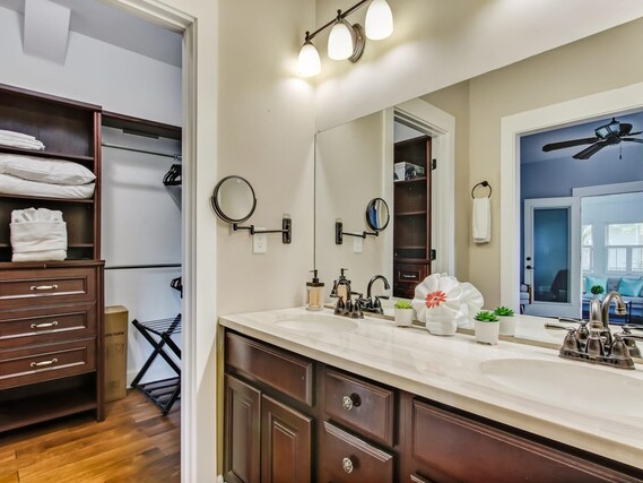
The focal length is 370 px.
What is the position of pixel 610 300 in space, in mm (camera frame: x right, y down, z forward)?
(835, 170, 1098)

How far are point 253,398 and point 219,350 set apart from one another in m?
0.33

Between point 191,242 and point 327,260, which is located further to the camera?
point 327,260

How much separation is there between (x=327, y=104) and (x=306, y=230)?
2.28ft

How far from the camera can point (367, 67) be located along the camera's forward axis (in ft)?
5.97

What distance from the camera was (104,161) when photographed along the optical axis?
269cm

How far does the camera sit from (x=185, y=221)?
5.36 ft

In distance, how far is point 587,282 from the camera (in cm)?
119

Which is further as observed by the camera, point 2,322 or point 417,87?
point 2,322

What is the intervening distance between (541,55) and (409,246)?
85 cm

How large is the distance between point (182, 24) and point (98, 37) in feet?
4.90

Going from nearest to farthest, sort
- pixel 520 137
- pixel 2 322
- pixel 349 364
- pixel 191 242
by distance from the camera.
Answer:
pixel 349 364
pixel 520 137
pixel 191 242
pixel 2 322

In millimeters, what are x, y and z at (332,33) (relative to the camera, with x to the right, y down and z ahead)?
(53, -1010, 1795)

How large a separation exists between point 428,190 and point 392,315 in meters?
0.59

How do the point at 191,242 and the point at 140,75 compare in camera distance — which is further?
the point at 140,75

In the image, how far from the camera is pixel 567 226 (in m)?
1.24

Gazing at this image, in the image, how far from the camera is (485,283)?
1.44 m

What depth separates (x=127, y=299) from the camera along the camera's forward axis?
2799 mm

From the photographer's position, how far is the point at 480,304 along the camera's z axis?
1.43 m

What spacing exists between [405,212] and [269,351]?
2.87ft

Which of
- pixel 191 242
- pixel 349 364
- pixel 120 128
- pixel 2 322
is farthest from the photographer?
pixel 120 128

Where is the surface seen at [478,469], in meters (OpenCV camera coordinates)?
(0.33, 0.48, 0.79)

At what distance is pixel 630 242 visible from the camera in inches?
44.2
